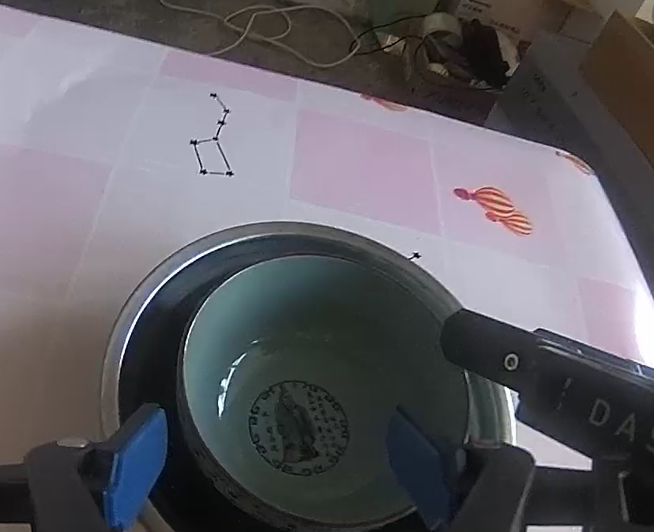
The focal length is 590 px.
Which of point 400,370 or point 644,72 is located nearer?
point 400,370

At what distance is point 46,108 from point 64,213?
0.088m

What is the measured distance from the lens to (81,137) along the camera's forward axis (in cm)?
32.3

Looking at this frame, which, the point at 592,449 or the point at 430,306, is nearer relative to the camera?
the point at 592,449

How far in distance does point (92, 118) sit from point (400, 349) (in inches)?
9.09

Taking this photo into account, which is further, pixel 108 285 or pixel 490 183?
pixel 490 183

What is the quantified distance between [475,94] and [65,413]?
1218 mm

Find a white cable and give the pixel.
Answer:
[235, 21]

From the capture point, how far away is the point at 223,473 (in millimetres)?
184

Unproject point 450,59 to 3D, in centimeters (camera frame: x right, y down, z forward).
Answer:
(28.9, -47.1, 127.9)

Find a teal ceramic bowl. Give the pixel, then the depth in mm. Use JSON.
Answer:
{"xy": [320, 396], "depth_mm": 258}

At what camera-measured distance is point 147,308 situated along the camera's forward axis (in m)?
0.219

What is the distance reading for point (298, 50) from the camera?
129.4 cm

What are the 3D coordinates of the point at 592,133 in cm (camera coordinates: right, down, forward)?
(38.8, -19.1, 78.1)

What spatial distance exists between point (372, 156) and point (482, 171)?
0.294ft

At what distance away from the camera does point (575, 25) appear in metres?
1.240

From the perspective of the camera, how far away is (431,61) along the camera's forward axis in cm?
126.6

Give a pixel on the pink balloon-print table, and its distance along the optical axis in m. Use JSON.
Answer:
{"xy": [35, 214], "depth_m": 0.282}

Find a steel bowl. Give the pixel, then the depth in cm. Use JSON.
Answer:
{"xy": [146, 309], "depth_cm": 21.9}

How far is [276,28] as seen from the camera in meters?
1.332

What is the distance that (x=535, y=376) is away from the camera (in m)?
0.155
